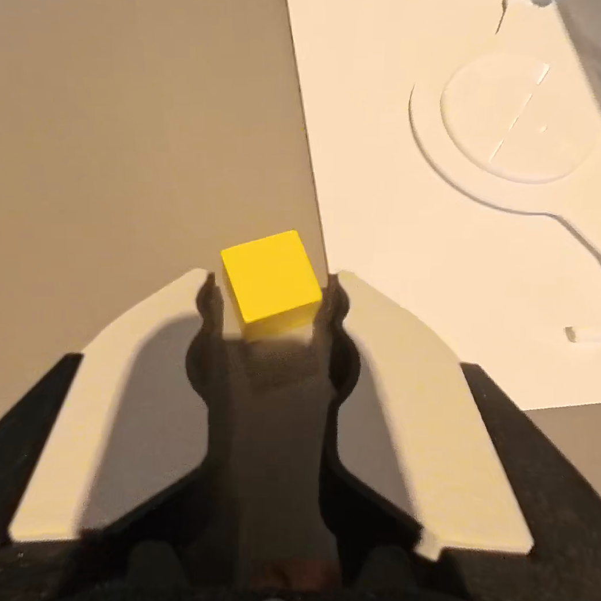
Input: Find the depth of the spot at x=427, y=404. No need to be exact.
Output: 8 cm
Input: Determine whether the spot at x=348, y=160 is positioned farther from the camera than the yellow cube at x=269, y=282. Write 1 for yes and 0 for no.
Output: 1
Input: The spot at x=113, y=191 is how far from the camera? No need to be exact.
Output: 17 cm
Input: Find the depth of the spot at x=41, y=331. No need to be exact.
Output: 15 cm
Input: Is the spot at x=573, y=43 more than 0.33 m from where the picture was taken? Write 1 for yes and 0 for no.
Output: 0
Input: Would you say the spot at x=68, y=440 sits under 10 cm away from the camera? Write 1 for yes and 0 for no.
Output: 1
